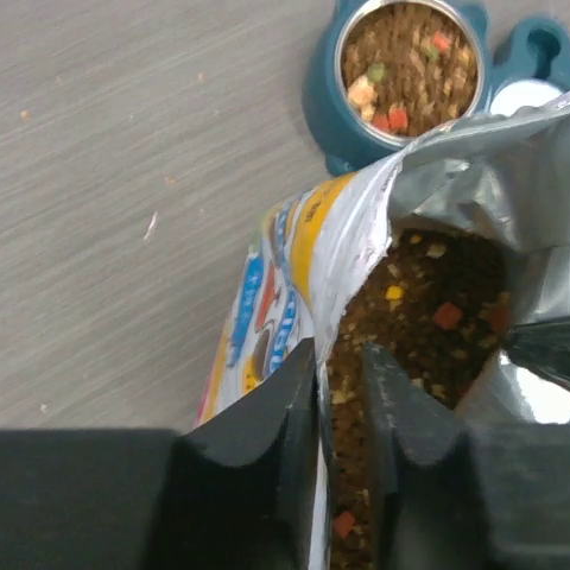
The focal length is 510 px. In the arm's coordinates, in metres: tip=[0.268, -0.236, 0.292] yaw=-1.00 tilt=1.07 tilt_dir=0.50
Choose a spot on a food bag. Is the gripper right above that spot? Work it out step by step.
Food bag: pixel (507, 178)
Spot straight below the gripper: (295, 375)
Error right in the image ≈ 0.061 m
Error up in the image ≈ 0.060 m
Image right, in the arm's axes = (cos(yaw), sin(yaw)) = (cos(-1.00), sin(-1.00)) = (0.540, -0.841)
Image up, in the arm's axes = (-sin(yaw), cos(yaw)) = (0.841, 0.540)
Move = error right × image right + error up × image up = 0.061 × (0.540, -0.841) + 0.060 × (0.841, 0.540) = (0.083, -0.019) m
Goal = tip + move = (0.268, -0.236) + (0.083, -0.019) = (0.351, -0.255) m
Length of the move = √(0.083² + (-0.019)²) = 0.085 m
Lined up (within 0.02 m)? 0.085 ≥ 0.02, so no
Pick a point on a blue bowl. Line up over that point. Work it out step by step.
Blue bowl: pixel (532, 56)
Spot straight below the gripper: (295, 375)
Error right in the image ≈ 0.201 m
Error up in the image ≈ 0.278 m
Image right, in the arm's axes = (cos(yaw), sin(yaw)) = (cos(-1.00), sin(-1.00)) = (0.540, -0.841)
Image up, in the arm's axes = (-sin(yaw), cos(yaw)) = (0.841, 0.540)
Move = error right × image right + error up × image up = 0.201 × (0.540, -0.841) + 0.278 × (0.841, 0.540) = (0.342, -0.019) m
Goal = tip + move = (0.268, -0.236) + (0.342, -0.019) = (0.610, -0.255) m
Length of the move = √(0.342² + (-0.019)²) = 0.343 m
Lined up before the move (within 0.02 m)? 0.343 ≥ 0.02, so no
